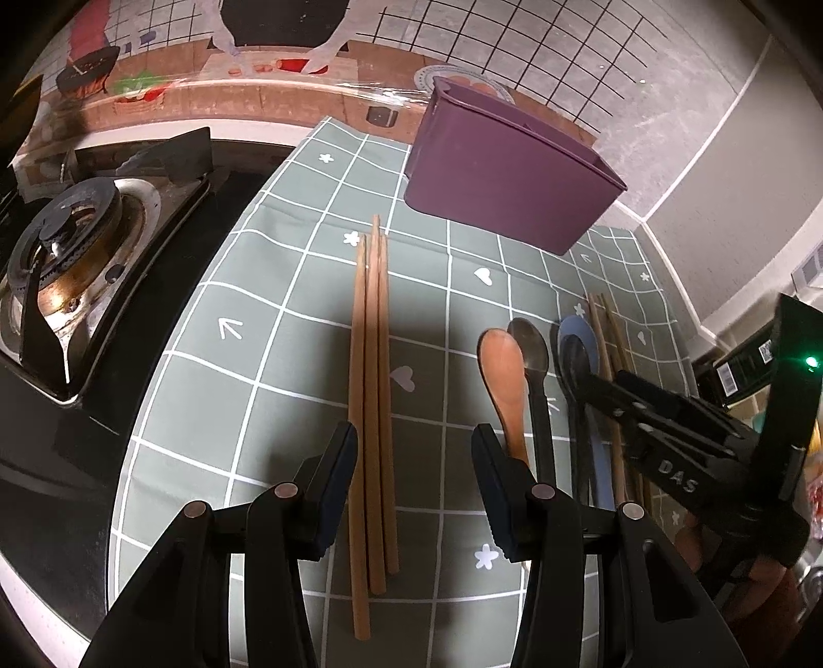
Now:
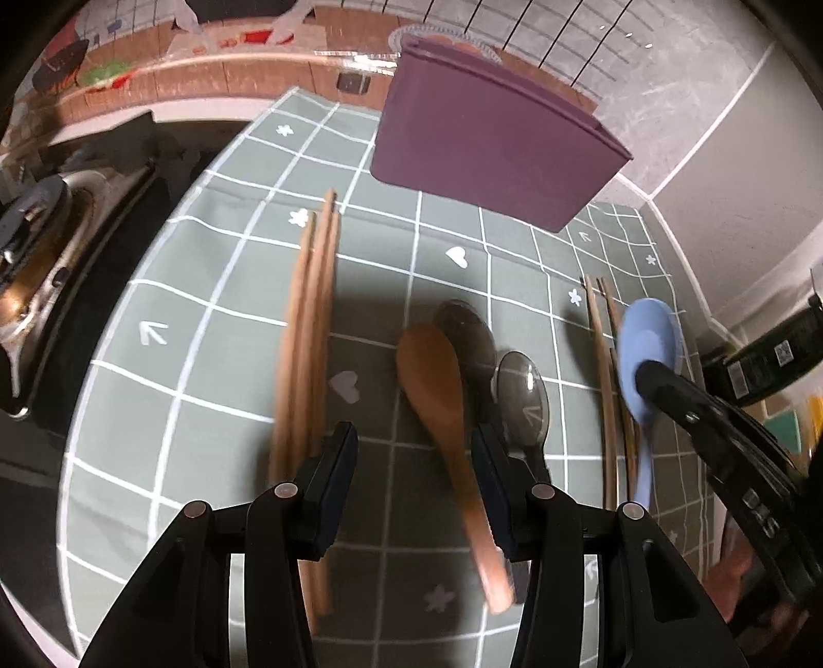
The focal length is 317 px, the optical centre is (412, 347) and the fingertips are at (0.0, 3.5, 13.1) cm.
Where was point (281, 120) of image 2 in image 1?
[321, 148]
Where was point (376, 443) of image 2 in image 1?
[430, 424]
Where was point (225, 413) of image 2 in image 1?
[302, 399]
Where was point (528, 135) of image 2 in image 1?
[541, 174]
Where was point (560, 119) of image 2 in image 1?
[568, 160]
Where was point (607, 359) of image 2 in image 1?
[609, 363]
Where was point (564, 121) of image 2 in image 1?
[571, 161]
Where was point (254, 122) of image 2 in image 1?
[297, 148]
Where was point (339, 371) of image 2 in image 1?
[398, 366]
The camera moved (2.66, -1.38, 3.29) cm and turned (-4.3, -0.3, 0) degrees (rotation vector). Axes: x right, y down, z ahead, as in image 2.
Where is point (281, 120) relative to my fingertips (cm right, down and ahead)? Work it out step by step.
Match in image 1: (321, 148)
Lens distortion: too large to triangulate
Depth: about 20.1 cm
Right of the camera: about -11.3 cm
Down from the camera: about -19.4 cm
Offset = (right, down, depth) - fingertips = (-11.3, -19.4, 20.1) - (0.0, 3.5, 13.1) = (-11.3, -22.9, 7.0) cm
Between the fingers? no
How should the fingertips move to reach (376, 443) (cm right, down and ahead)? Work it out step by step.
Match in image 1: (430, 424)
Lens distortion: small
Corrected for the turn = (430, 424) rotated by (4.3, 0.3, 0) degrees = (431, 399)
Disparity in x = 431 - 376 = 55 px
Pixels from centre = 431 - 412 = 19 px
Depth = (focal length * move right - pixels from centre * move ahead) / disparity = (317 * 2.66 - 19 * 3.29) / 55 = (843.22 - 62.51) / 55 = 780.71 / 55 = 14.2 cm
Right of the camera = (x - centre x) * depth / focal length = (376 - 412) * 14.2 / 317 = -1.6 cm
Down from the camera = (y - centre y) * depth / focal length = (443 - 347) * 14.2 / 317 = 4.3 cm
Offset = (right, down, depth) - fingertips = (-1.6, 4.3, 14.2) - (0.0, 3.5, 13.1) = (-1.6, 0.8, 1.1) cm
Between the fingers? maybe
